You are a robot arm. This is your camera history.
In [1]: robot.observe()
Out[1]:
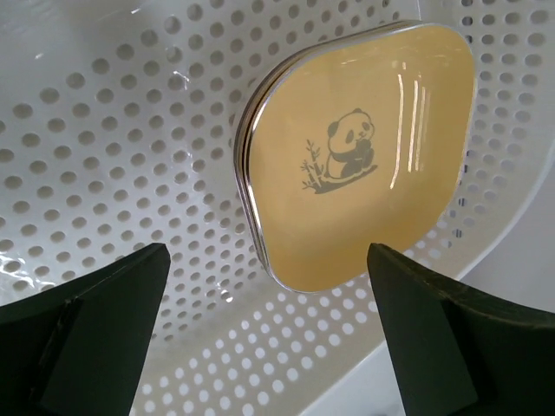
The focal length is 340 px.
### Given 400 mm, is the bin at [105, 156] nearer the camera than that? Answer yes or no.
yes

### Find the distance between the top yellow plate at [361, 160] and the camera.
214 mm

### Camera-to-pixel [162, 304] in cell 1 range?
219 mm

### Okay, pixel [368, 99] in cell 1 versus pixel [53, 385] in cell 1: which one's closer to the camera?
pixel [53, 385] in cell 1

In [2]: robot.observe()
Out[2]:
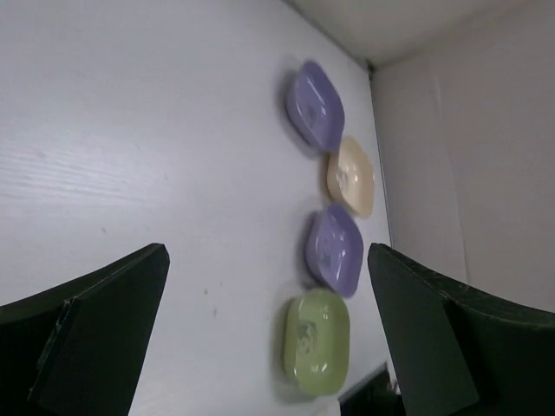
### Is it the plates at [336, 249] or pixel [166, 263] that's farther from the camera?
the plates at [336, 249]

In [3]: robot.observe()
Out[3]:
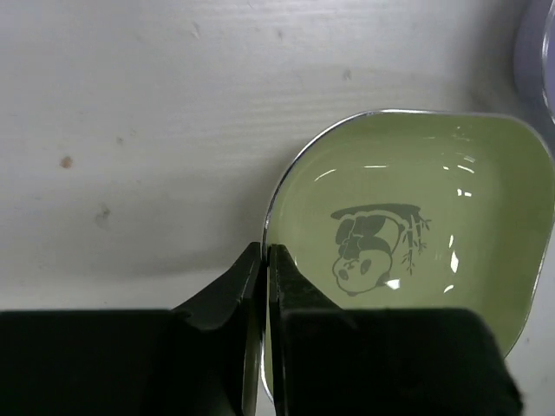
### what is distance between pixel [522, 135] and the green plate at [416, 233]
65 mm

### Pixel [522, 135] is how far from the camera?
154 mm

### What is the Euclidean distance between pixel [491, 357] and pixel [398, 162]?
141 mm

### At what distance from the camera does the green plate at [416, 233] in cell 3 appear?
171 mm

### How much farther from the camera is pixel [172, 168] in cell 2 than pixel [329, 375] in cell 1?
161 mm

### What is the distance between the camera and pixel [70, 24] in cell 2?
309 mm

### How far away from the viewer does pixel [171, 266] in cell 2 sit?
354 mm

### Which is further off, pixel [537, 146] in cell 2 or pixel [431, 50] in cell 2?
pixel [431, 50] in cell 2

